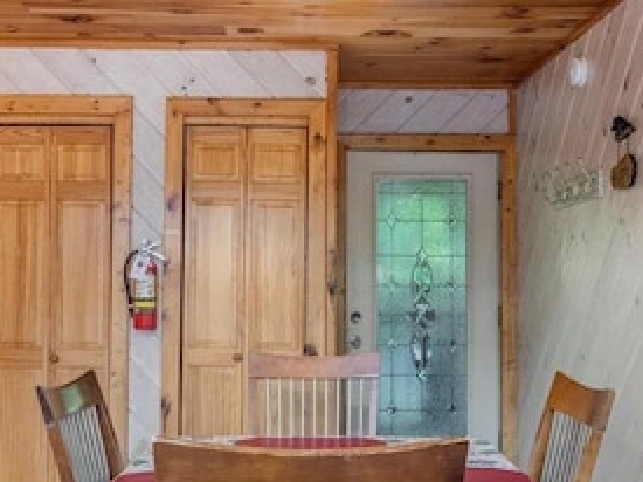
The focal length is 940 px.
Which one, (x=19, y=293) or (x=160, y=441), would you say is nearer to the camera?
(x=160, y=441)

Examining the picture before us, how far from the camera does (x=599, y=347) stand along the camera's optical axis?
386 centimetres

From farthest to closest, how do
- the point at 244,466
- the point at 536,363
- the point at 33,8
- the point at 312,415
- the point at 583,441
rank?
the point at 536,363
the point at 33,8
the point at 312,415
the point at 583,441
the point at 244,466

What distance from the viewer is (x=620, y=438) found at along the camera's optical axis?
3605mm

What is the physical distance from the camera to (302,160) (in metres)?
4.31

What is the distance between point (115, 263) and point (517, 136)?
234cm

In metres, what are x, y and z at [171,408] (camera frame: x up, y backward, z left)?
(-0.75, -4.18, 0.67)

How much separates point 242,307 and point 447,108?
1.80 m

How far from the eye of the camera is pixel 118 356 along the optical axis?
420 cm

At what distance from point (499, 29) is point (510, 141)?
3.91 feet

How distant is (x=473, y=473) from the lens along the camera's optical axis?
2225 millimetres

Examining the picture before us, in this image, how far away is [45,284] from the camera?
4289 mm

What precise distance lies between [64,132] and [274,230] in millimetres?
1075

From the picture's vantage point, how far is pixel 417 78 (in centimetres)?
507

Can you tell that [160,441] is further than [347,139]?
No

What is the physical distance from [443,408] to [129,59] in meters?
2.52

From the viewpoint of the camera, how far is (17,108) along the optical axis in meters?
4.26

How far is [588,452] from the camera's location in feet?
6.67

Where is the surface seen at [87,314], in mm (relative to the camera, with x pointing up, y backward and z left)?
(-340, -4275, 1077)

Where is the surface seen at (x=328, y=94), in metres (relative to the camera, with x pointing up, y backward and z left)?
(0.66, -4.30, -0.03)

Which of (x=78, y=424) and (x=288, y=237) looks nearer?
(x=78, y=424)

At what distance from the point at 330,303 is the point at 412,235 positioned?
3.90 feet

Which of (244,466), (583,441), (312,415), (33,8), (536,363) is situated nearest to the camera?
(244,466)
